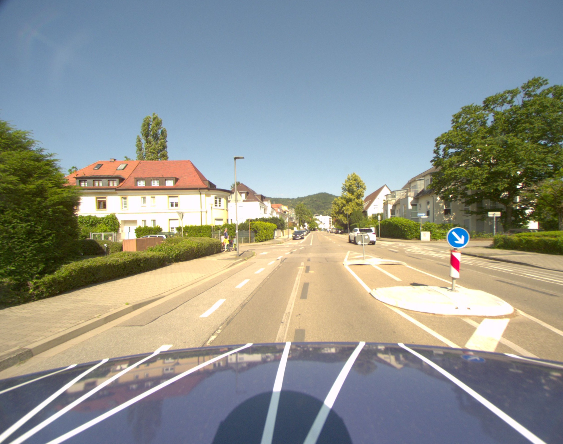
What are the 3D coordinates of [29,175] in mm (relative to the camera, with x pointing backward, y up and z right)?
(-5628, 1125, -6138)

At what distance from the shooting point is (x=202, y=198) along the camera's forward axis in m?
29.9

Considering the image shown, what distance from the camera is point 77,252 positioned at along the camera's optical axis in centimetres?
662

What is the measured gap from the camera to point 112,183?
30.7m

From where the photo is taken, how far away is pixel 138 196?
98.1ft

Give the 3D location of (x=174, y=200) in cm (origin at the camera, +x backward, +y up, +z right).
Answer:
(-3002, 276, -1421)

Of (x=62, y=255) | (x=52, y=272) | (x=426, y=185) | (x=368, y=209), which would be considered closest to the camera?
(x=52, y=272)

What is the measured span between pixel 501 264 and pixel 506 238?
6.89 meters

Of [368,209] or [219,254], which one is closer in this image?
[219,254]

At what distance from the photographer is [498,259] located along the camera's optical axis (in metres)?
9.97

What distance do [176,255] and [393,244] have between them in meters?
16.4

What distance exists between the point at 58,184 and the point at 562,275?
50.3 ft

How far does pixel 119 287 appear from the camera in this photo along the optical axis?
6449mm

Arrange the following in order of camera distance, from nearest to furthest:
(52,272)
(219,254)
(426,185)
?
(52,272) → (219,254) → (426,185)

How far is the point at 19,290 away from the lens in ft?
15.5

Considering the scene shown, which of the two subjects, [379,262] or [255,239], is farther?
[255,239]

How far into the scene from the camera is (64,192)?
21.4 feet

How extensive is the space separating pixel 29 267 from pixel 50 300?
856 mm

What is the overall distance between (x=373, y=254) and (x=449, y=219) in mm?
24309

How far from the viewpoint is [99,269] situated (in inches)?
242

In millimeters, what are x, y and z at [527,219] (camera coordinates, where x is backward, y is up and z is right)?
(-21763, 290, 25471)

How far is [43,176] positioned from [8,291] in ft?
9.99
